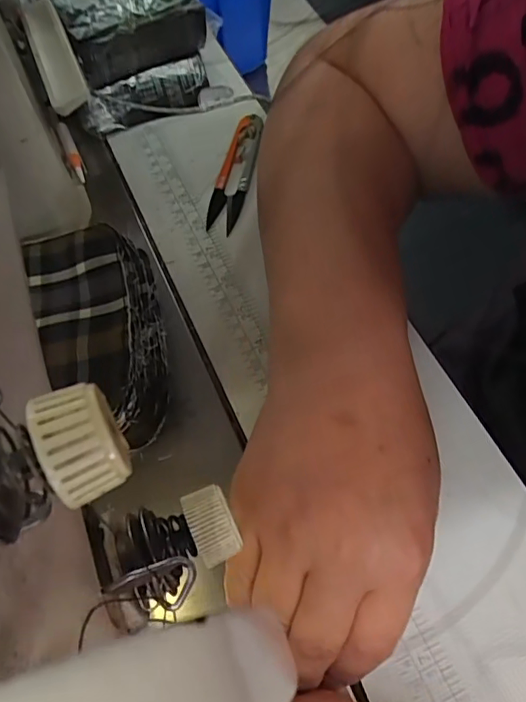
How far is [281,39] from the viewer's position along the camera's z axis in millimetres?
807

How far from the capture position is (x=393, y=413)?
0.663ft

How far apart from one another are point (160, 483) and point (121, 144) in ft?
0.821

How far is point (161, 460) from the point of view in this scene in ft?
0.924

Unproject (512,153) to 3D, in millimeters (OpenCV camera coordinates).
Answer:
(123, -97, 260)

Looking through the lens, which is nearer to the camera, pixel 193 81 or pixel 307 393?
pixel 307 393

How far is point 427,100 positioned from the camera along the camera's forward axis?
0.322 meters

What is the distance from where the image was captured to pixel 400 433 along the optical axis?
0.200 meters

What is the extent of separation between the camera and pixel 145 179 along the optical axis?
372mm

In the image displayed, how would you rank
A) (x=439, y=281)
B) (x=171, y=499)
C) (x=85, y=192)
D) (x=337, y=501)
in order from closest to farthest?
(x=337, y=501), (x=171, y=499), (x=85, y=192), (x=439, y=281)

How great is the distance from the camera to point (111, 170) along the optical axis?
37.8 cm

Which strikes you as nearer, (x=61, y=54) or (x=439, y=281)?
(x=61, y=54)

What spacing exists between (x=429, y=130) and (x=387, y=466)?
0.235m

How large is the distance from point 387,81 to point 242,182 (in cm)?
11.0

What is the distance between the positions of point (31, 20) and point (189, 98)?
11.3cm

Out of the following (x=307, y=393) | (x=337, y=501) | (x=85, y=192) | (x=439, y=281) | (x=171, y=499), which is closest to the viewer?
(x=337, y=501)

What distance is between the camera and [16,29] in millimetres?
352

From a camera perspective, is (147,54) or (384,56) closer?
(384,56)

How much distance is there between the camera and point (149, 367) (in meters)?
0.271

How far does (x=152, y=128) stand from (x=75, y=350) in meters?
0.204

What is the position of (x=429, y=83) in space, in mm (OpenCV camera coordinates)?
(101, -162, 318)

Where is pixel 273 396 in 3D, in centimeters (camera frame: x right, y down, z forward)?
(0.4, 1.9, 22.5)

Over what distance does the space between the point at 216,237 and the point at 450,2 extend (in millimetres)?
180
